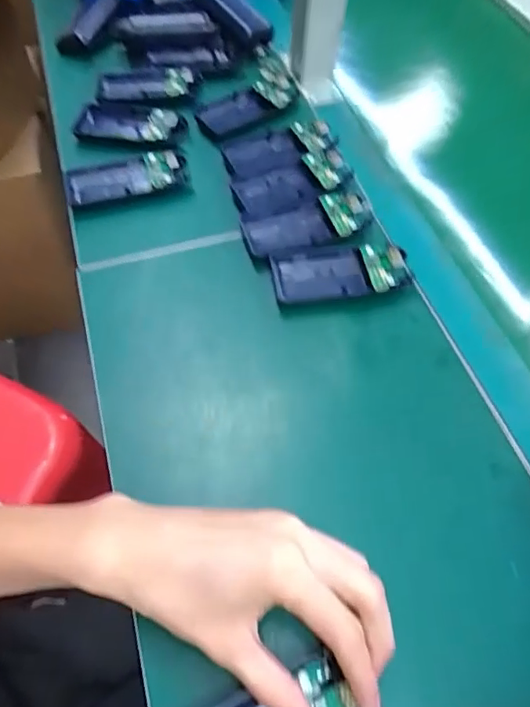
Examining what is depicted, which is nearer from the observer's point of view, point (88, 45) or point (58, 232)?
point (88, 45)

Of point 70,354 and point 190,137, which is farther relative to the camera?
point 70,354

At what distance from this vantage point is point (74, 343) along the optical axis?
1209 mm

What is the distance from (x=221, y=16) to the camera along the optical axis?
566 mm

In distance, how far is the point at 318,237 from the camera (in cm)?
41.0

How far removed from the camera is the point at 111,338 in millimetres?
417

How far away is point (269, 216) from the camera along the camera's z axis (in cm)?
42.8

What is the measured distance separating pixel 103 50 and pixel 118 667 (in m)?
0.627

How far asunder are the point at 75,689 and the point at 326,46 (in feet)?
3.505

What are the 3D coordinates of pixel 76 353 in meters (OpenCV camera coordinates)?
(-0.442, 0.001, 1.221)

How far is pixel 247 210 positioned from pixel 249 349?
0.373ft

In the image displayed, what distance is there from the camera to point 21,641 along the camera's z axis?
40.7 cm

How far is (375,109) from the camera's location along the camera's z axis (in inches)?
73.14

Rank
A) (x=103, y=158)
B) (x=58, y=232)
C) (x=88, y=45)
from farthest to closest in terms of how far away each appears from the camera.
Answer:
(x=58, y=232) > (x=88, y=45) > (x=103, y=158)

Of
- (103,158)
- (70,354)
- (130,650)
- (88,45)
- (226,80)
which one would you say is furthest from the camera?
(70,354)

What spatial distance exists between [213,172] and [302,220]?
4.20 inches

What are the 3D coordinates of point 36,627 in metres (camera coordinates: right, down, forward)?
(-0.186, 0.222, 0.421)

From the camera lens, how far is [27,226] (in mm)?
1018

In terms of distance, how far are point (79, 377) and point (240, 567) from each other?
1.107 meters

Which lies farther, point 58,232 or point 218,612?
point 58,232

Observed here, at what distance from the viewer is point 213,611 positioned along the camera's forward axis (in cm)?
23.3

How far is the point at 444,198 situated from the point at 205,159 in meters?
1.969

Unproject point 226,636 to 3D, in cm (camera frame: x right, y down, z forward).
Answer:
(-1.7, 12.8, 23.5)
